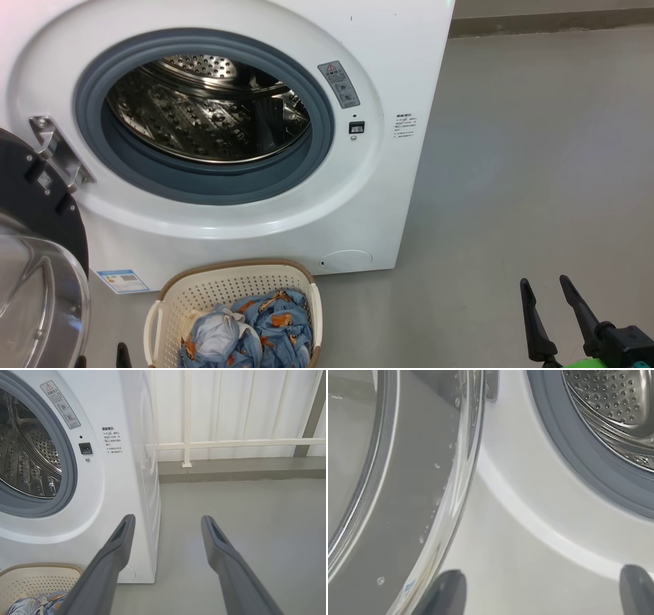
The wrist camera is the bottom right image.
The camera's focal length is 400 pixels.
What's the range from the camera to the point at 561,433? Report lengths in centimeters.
Around 35.9cm.
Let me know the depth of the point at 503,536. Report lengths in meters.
Looks like 0.419m.
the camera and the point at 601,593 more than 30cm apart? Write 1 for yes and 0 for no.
1
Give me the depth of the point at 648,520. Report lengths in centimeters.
Around 38.3cm.
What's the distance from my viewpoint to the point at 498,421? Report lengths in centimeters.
Looks like 36.5cm.
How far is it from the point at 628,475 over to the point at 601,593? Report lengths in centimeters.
It's about 14.1cm.
